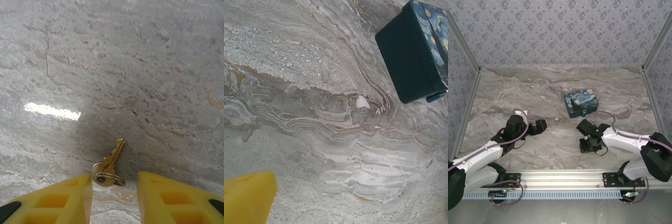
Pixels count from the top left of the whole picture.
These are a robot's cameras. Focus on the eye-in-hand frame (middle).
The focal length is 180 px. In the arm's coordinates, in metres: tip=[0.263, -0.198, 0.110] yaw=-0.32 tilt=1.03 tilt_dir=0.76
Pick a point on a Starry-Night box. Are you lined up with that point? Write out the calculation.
Starry-Night box: at (431, 46)
Going straight down, the gripper lands at: (300, 185)
Offset right in the image ≈ 0.120 m
Offset up in the image ≈ 0.167 m
Image right, in the arm's axes = (cos(yaw), sin(yaw)) = (cos(-0.32), sin(-0.32)) = (0.949, -0.315)
Image up, in the arm's axes = (-sin(yaw), cos(yaw)) = (0.315, 0.949)
Move = offset right · image right + offset up · image up = 0.120 · (0.949, -0.315) + 0.167 · (0.315, 0.949) = (0.166, 0.121) m
Goal = tip + move = (0.263, -0.198) + (0.166, 0.121) = (0.429, -0.077) m
Distance to move = √(0.166² + 0.121²) = 0.205 m
Lined up (within 0.02 m)? 0.205 ≥ 0.02, so no
